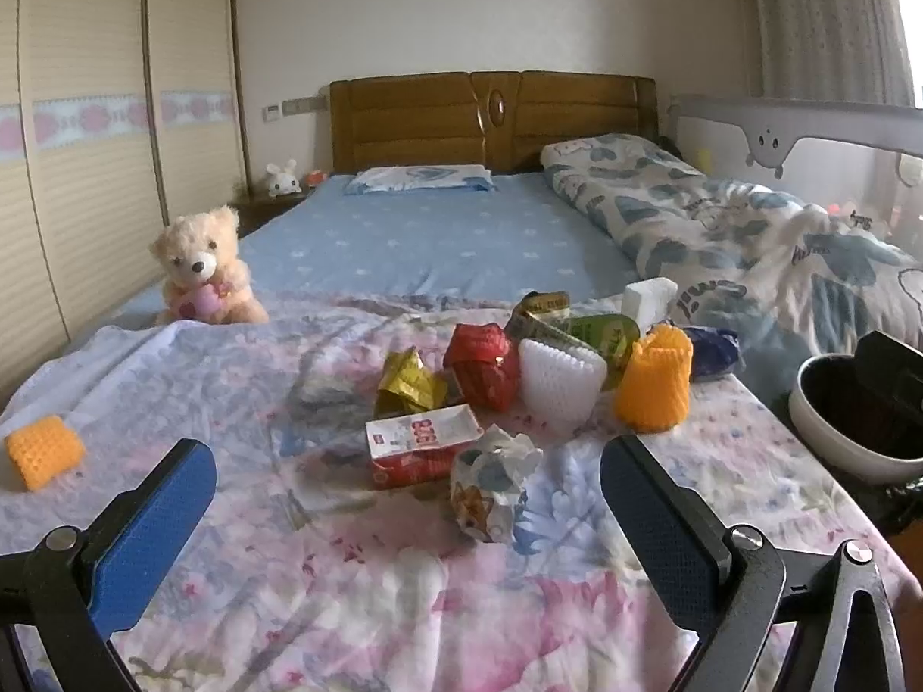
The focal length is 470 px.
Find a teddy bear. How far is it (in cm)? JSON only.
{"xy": [206, 285], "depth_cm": 64.9}
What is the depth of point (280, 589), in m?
0.24
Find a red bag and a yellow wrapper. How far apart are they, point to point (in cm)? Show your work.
Red bag: at (484, 360), depth ≈ 38.5 cm
Yellow wrapper: at (408, 388), depth ≈ 38.4 cm
Offset in the image plane ≈ 6.7 cm
Depth offset = 38.5 - 38.4 = 0.1 cm
Total distance = √(offset in the image plane² + depth offset²) = √(6.7² + 0.1²) = 6.7 cm
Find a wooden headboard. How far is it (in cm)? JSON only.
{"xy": [496, 121], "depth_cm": 227.3}
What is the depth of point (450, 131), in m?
2.33
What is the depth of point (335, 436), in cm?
39.1
